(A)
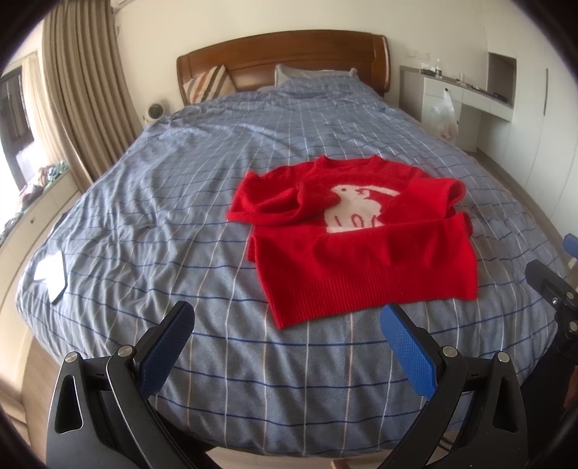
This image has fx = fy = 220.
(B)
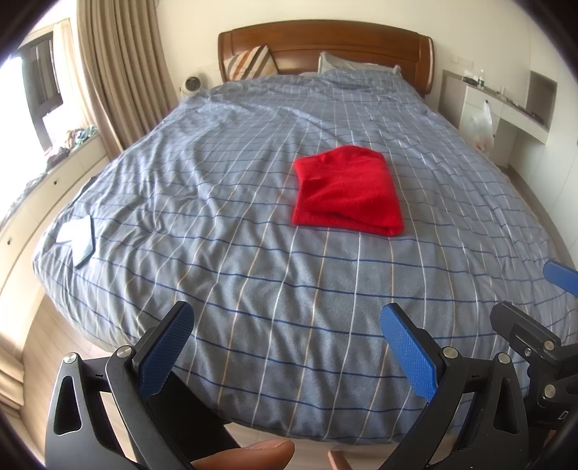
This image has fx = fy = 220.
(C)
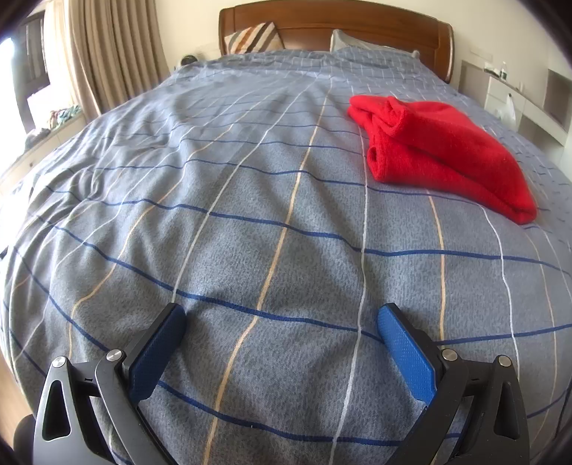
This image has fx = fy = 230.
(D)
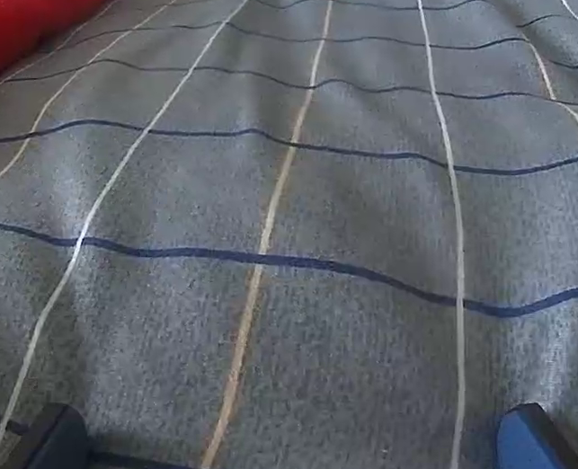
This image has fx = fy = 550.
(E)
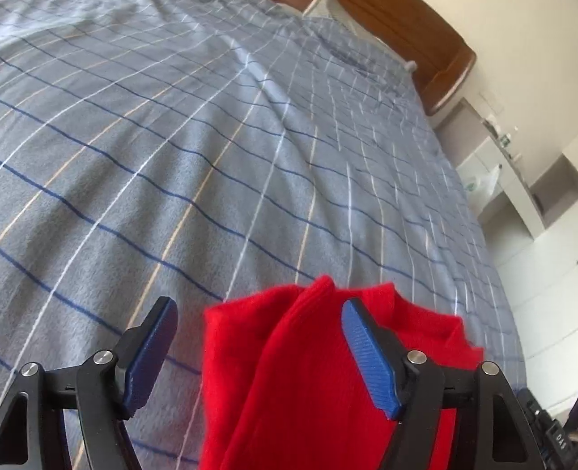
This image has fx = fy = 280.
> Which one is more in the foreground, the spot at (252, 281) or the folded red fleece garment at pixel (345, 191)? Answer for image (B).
the spot at (252, 281)
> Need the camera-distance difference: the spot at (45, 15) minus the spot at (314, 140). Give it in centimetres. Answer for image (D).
about 9.4 centimeters
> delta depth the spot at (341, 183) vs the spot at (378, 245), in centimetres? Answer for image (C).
about 3.9 centimeters
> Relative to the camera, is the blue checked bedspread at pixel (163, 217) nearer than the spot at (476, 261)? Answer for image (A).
no
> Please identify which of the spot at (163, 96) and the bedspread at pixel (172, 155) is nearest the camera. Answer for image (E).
the bedspread at pixel (172, 155)
